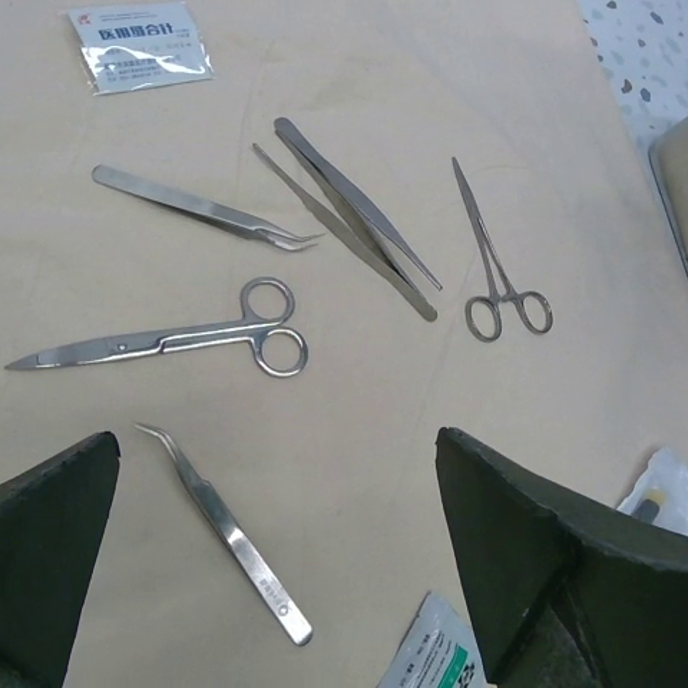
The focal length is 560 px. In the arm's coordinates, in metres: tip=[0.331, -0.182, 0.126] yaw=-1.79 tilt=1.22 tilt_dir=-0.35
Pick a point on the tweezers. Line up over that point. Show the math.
Tweezers: pixel (221, 215)
Going straight down, the gripper lands at: (205, 485)
Gap right in the image ≈ -0.001 m
Gap up in the image ≈ 0.134 m
Image right, in the arm's axes = (cos(yaw), sin(yaw)) = (cos(-1.79), sin(-1.79)) = (-0.217, -0.976)
Image up, in the arm's axes = (-sin(yaw), cos(yaw)) = (0.976, -0.217)
Move = gap right · image right + gap up · image up = -0.001 · (-0.217, -0.976) + 0.134 · (0.976, -0.217) = (0.131, -0.028) m
Goal = tip + move = (0.331, -0.182) + (0.131, -0.028) = (0.462, -0.210) m
Length of the move = √(0.131² + (-0.028)²) = 0.134 m
Lined up before moving (within 0.02 m)? 0.134 ≥ 0.02, so no
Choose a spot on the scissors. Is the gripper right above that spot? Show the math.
Scissors: pixel (515, 297)
Going straight down, the gripper lands at: (205, 485)
Gap right in the image ≈ 0.185 m
Gap up in the image ≈ 0.120 m
Image right, in the arm's axes = (cos(yaw), sin(yaw)) = (cos(-1.79), sin(-1.79)) = (-0.217, -0.976)
Image up, in the arm's axes = (-sin(yaw), cos(yaw)) = (0.976, -0.217)
Move = gap right · image right + gap up · image up = 0.185 · (-0.217, -0.976) + 0.120 · (0.976, -0.217) = (0.077, -0.207) m
Goal = tip + move = (0.331, -0.182) + (0.077, -0.207) = (0.408, -0.389) m
Length of the move = √(0.077² + (-0.207)²) = 0.221 m
Lined up (within 0.02 m)? 0.221 ≥ 0.02, so no
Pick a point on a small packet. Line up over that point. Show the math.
Small packet: pixel (138, 46)
Going straight down, the gripper lands at: (205, 485)
Gap right in the image ≈ -0.051 m
Gap up in the image ≈ 0.224 m
Image right, in the arm's axes = (cos(yaw), sin(yaw)) = (cos(-1.79), sin(-1.79)) = (-0.217, -0.976)
Image up, in the arm's axes = (-sin(yaw), cos(yaw)) = (0.976, -0.217)
Move = gap right · image right + gap up · image up = -0.051 · (-0.217, -0.976) + 0.224 · (0.976, -0.217) = (0.230, 0.001) m
Goal = tip + move = (0.331, -0.182) + (0.230, 0.001) = (0.561, -0.181) m
Length of the move = √(0.230² + 0.001²) = 0.230 m
Lined up before moving (within 0.02 m)? 0.230 ≥ 0.02, so no
